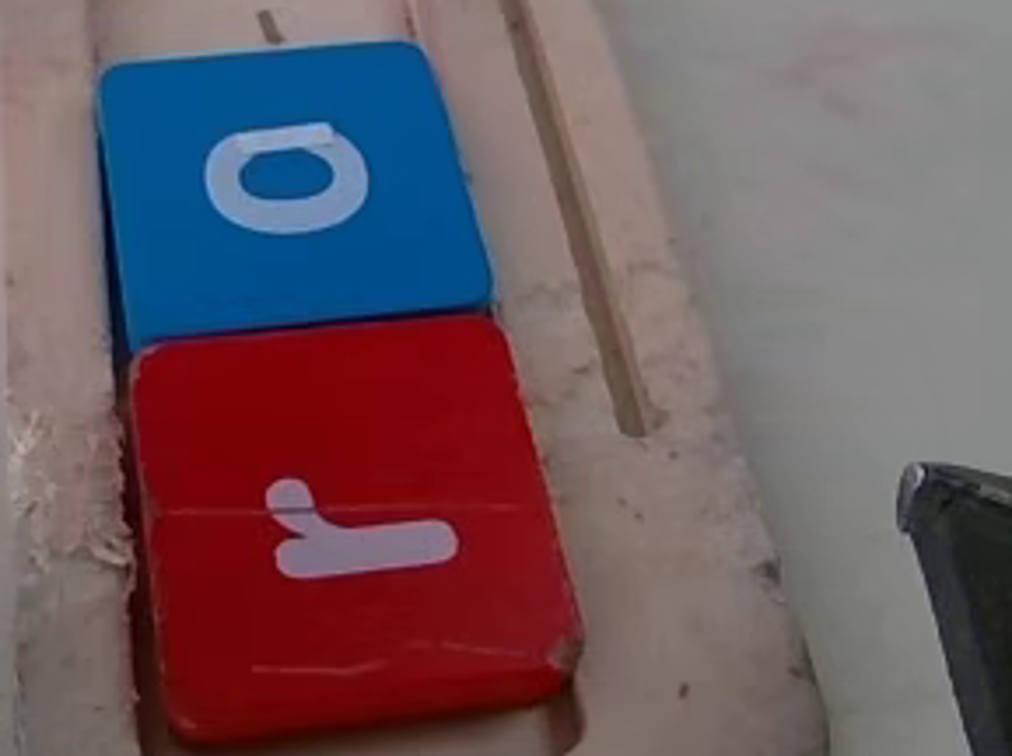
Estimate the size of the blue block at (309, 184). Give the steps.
True size ≈ 2.9 cm
Endpoints: (111, 210), (459, 165)
Size in pixels = √((459 − 111)² + (210 − 165)²) = 351 px
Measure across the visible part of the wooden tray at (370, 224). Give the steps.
True size ≈ 5.7 cm
Endpoints: (9, 237), (663, 215)
Size in pixels = √((663 − 9)² + (237 − 215)²) = 654 px
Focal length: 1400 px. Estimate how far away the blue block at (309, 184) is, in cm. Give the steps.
Depth = focal length × true size ÷ size in pixels = 1400 × 2.9 ÷ 351 = 11.6 cm
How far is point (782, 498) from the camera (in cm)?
11.2
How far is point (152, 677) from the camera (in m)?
0.10
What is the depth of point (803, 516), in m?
0.11
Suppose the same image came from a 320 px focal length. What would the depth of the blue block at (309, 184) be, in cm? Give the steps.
Depth = focal length × true size ÷ size in pixels = 320 × 2.9 ÷ 351 = 2.6 cm
